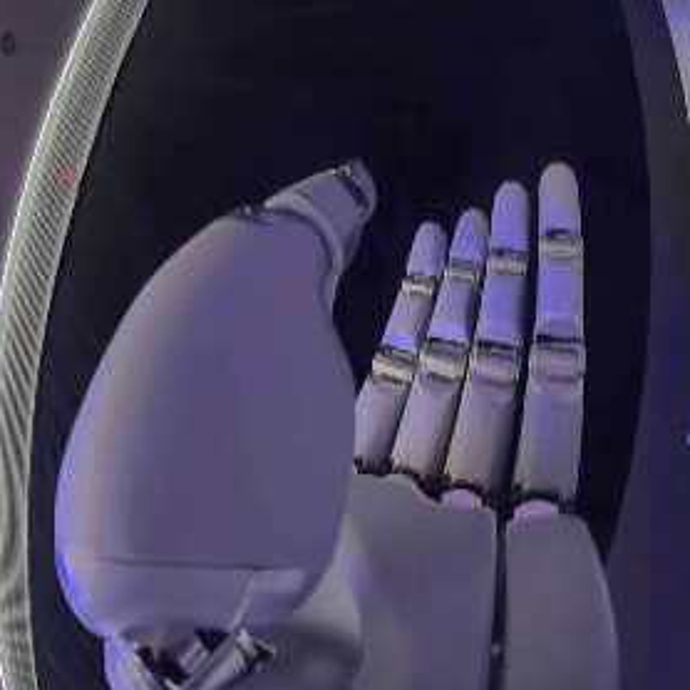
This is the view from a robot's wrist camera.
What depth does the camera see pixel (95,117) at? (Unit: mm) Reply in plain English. Pixel (95,117) sits 889 mm from the camera.
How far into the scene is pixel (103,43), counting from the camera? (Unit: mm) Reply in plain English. From the lens, pixel (103,43) is about 848 mm away.
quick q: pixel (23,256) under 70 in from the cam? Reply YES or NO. YES.
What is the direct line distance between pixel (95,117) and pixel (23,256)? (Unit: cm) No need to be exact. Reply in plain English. The vector from pixel (95,117) to pixel (23,256) has a length of 48 cm.
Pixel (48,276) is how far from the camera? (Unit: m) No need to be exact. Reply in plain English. The range from the camera to pixel (48,276) is 0.86 m.
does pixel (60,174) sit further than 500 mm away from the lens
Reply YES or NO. YES.
